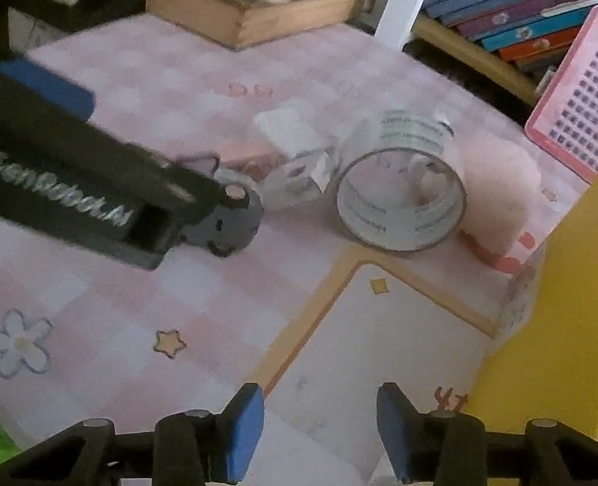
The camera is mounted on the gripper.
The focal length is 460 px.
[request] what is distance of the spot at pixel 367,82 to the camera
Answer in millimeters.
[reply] 484 millimeters.
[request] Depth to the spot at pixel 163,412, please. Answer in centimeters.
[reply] 19.5 centimeters.
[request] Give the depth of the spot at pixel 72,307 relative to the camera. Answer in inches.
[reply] 8.5 inches.
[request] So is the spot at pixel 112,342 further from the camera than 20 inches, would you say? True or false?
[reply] False.
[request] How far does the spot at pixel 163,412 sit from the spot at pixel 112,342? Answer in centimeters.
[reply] 4.4 centimeters.
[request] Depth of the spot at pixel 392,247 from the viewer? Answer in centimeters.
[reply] 30.4 centimeters.
